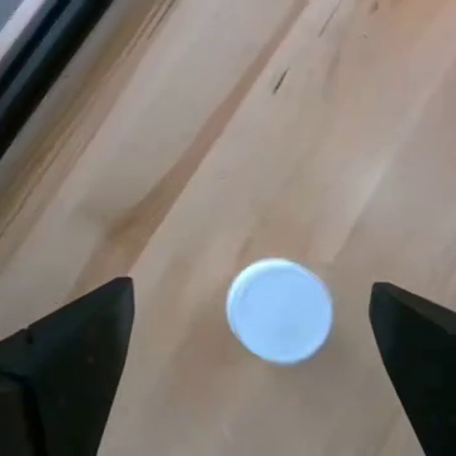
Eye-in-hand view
Estimate the left/right move needed to align the gripper with the round white cap. No need to be exact. Tell me briefly.
It's 10 millimeters to the right.
If the hand keeps moving straight where it points, how far until the fingertips are level with the round white cap? No need to be exact. Tell me briefly.
31 millimeters or so.
